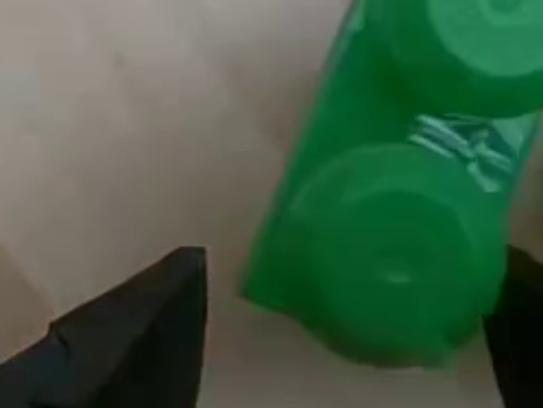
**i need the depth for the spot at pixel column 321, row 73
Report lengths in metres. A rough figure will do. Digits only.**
0.12

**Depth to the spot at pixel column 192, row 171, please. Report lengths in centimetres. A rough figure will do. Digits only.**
12

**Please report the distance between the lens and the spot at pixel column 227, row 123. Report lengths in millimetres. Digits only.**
118

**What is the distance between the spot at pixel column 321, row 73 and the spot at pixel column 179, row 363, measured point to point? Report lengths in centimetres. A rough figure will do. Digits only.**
5

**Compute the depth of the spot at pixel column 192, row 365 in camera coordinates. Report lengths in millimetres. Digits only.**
93

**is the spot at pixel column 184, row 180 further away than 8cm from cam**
Yes

